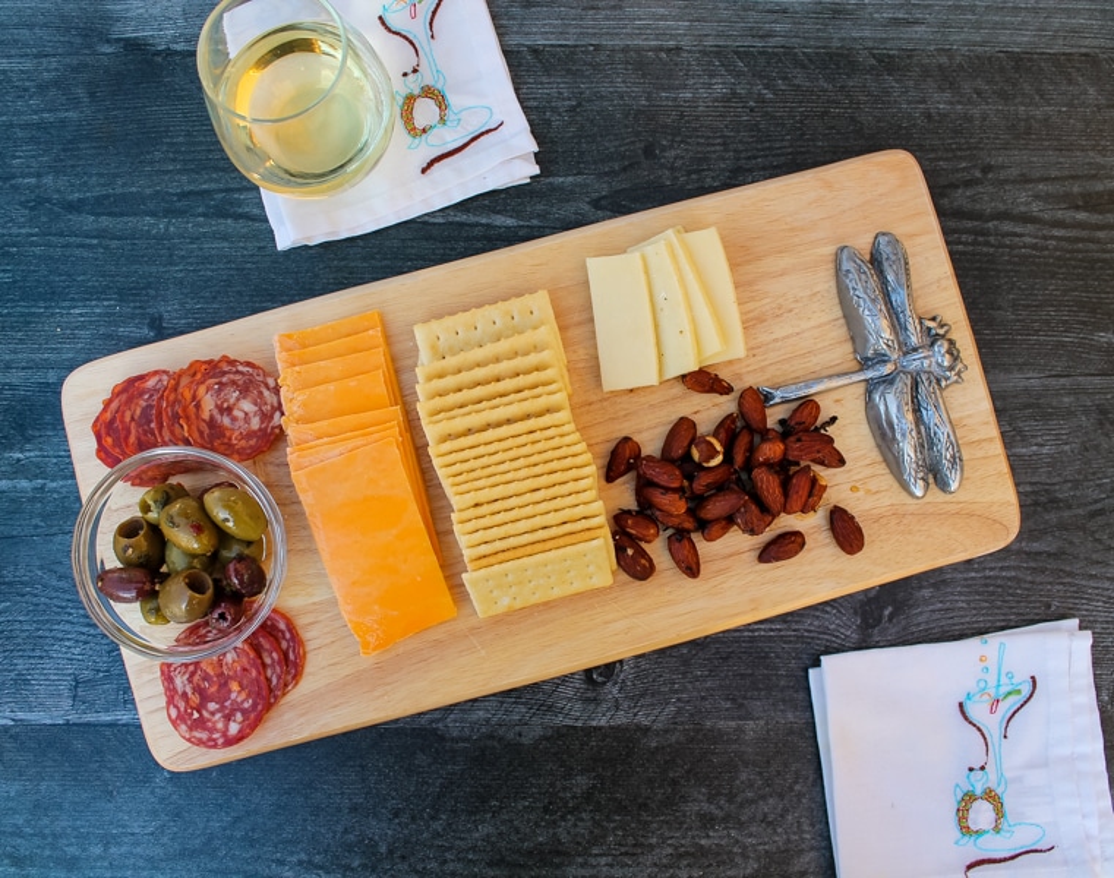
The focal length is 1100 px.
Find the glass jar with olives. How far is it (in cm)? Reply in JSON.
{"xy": [179, 552], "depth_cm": 44.5}
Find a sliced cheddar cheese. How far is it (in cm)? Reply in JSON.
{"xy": [360, 479], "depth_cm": 45.2}
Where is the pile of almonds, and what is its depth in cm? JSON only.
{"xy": [728, 482], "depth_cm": 47.9}
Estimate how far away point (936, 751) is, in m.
0.503
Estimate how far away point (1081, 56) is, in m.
0.522
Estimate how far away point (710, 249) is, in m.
0.476
